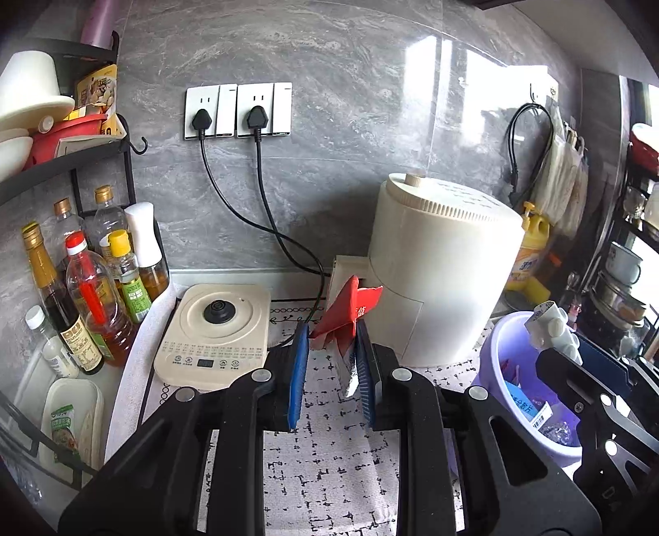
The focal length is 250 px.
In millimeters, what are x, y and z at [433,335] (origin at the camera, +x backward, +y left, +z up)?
(-319, -144, -98)

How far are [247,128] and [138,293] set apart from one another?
12.63 inches

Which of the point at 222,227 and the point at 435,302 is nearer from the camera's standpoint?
the point at 435,302

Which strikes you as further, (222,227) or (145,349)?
(222,227)

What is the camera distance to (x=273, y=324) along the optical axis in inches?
16.99

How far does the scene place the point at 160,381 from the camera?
28.7cm

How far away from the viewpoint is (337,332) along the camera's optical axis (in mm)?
117

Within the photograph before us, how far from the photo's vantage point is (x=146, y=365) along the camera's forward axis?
29.6cm

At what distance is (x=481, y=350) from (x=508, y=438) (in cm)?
19.8

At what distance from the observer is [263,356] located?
0.33 m

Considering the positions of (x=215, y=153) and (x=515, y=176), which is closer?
(x=215, y=153)

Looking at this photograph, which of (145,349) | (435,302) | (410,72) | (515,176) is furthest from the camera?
(515,176)

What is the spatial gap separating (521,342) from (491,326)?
22.8 centimetres

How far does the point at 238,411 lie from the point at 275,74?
16.83 inches

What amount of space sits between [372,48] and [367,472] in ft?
2.00

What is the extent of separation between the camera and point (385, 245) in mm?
315

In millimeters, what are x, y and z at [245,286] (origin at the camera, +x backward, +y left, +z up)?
(-466, 160, -42)

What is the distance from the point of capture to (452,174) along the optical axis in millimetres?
450

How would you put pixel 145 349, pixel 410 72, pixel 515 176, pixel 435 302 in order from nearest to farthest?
pixel 435 302 → pixel 145 349 → pixel 410 72 → pixel 515 176

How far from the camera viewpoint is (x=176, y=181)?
14.46 inches

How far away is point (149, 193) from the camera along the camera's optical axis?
14.32 inches

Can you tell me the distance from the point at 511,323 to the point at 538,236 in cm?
43.5

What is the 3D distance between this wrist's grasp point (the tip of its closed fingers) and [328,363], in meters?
0.26

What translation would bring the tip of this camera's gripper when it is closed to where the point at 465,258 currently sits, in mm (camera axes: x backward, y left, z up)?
(-129, -156, 41)

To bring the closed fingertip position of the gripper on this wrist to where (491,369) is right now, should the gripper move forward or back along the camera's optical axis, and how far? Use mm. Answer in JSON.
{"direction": "forward", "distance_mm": 40}

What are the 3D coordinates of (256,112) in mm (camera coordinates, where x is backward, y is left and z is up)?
(-322, 109, 228)

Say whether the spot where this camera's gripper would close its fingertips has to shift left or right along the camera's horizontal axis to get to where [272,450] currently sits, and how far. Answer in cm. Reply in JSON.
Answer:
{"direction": "left", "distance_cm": 6.8}
